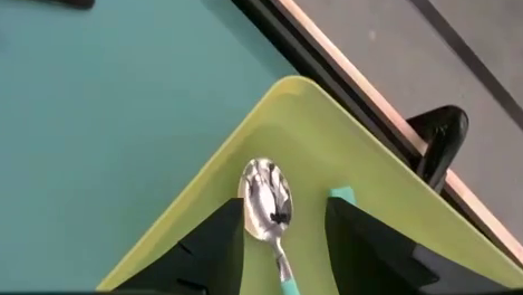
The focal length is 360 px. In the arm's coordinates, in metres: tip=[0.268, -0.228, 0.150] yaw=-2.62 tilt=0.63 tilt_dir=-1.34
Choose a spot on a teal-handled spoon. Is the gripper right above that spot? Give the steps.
Teal-handled spoon: at (264, 190)
Going straight down, the gripper lands at: (231, 235)
Error right in the image ≈ 0.018 m
Error up in the image ≈ 0.027 m
Image right, in the arm's axes = (cos(yaw), sin(yaw)) = (cos(-2.62), sin(-2.62)) = (-0.867, -0.498)
Image up, in the arm's axes = (-sin(yaw), cos(yaw)) = (0.498, -0.867)
Move = error right × image right + error up × image up = 0.018 × (-0.867, -0.498) + 0.027 × (0.498, -0.867) = (-0.002, -0.032) m
New position = tip + move = (0.268, -0.228) + (-0.002, -0.032) = (0.266, -0.260) m
Distance to move = √((-0.002)² + (-0.032)²) = 0.032 m
Lined up (within 0.02 m)? 0.032 ≥ 0.02, so no
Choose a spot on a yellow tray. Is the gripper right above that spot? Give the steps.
Yellow tray: at (299, 130)
Going straight down, the gripper lands at: (231, 235)
Error right in the image ≈ 0.047 m
Error up in the image ≈ 0.073 m
Image right, in the arm's axes = (cos(yaw), sin(yaw)) = (cos(-2.62), sin(-2.62)) = (-0.867, -0.498)
Image up, in the arm's axes = (-sin(yaw), cos(yaw)) = (0.498, -0.867)
Move = error right × image right + error up × image up = 0.047 × (-0.867, -0.498) + 0.073 × (0.498, -0.867) = (-0.004, -0.087) m
New position = tip + move = (0.268, -0.228) + (-0.004, -0.087) = (0.264, -0.315) m
Distance to move = √((-0.004)² + (-0.087)²) = 0.087 m
Lined up (within 0.02 m)? 0.087 ≥ 0.02, so no
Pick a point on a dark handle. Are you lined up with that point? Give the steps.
Dark handle: at (441, 124)
Going straight down, the gripper lands at: (231, 235)
Error right in the image ≈ 0.163 m
Error up in the image ≈ 0.085 m
Image right, in the arm's axes = (cos(yaw), sin(yaw)) = (cos(-2.62), sin(-2.62)) = (-0.867, -0.498)
Image up, in the arm's axes = (-sin(yaw), cos(yaw)) = (0.498, -0.867)
Move = error right × image right + error up × image up = 0.163 × (-0.867, -0.498) + 0.085 × (0.498, -0.867) = (-0.099, -0.155) m
New position = tip + move = (0.268, -0.228) + (-0.099, -0.155) = (0.169, -0.383) m
Distance to move = √((-0.099)² + (-0.155)²) = 0.184 m
Lined up (within 0.02 m)? 0.184 ≥ 0.02, so no
